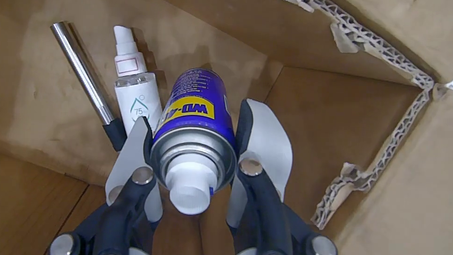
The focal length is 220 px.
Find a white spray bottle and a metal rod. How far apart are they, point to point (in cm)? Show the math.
White spray bottle: at (136, 88), depth ≈ 19.9 cm
Metal rod: at (63, 31), depth ≈ 20.4 cm
Offset across the image ≈ 8.9 cm
Depth offset = 20.4 − 19.9 = 0.5 cm
Distance = √(offset across the image² + depth offset²) = √(8.9² + 0.5²) = 8.9 cm
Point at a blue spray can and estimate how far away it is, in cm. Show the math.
Pixel: (194, 159)
Opposite edges: (152, 144), (234, 138)
Apparent span = √((234 − 152)² + (144 − 138)²) = 82 px
Real span ≈ 3.7 cm
Depth = focal length × real span ÷ apparent span = 220 × 3.7 ÷ 82 = 9.9 cm
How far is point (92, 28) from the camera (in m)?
0.215
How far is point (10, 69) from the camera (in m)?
0.218
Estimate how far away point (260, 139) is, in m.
0.095
